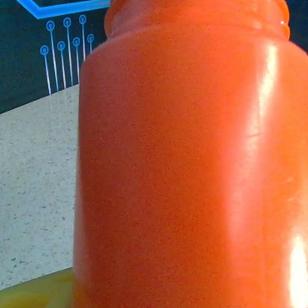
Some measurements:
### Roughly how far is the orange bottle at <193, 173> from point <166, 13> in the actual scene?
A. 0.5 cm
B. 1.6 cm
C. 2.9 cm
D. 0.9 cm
C

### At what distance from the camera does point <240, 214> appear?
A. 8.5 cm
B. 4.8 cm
B

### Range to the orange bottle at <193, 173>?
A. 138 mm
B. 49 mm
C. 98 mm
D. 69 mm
B

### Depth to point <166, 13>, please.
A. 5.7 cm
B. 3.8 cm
A

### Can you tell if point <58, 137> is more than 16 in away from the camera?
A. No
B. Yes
B

